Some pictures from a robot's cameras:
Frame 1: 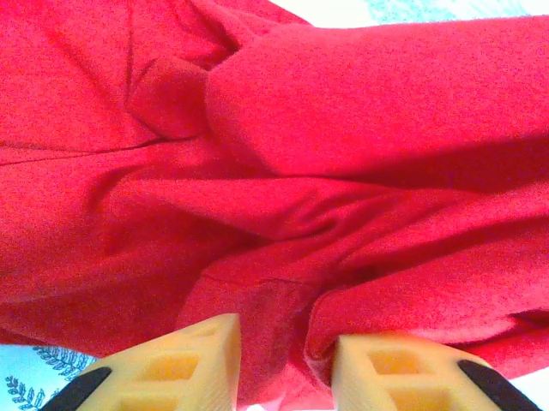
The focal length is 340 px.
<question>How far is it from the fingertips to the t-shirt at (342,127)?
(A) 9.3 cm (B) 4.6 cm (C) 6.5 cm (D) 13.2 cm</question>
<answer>(C) 6.5 cm</answer>
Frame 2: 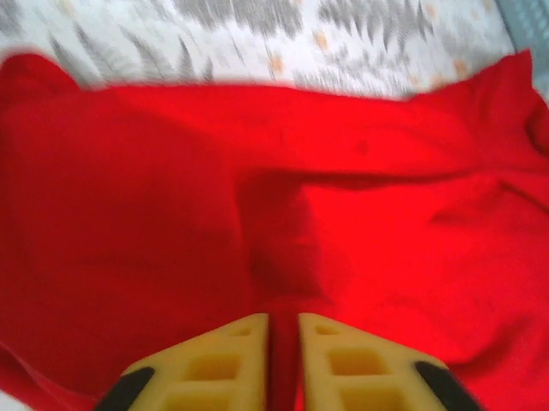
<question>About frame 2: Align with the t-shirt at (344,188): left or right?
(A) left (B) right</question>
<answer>(B) right</answer>
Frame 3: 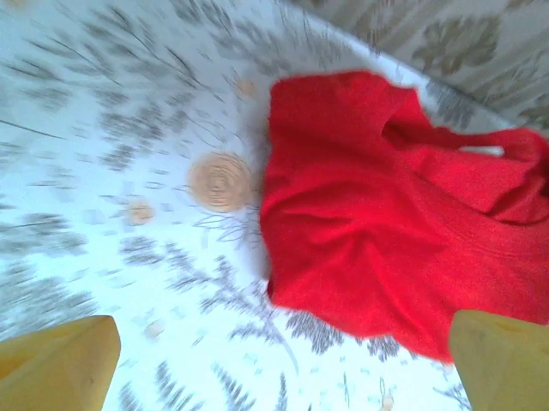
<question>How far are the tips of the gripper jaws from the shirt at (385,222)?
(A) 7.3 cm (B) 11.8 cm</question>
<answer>(B) 11.8 cm</answer>
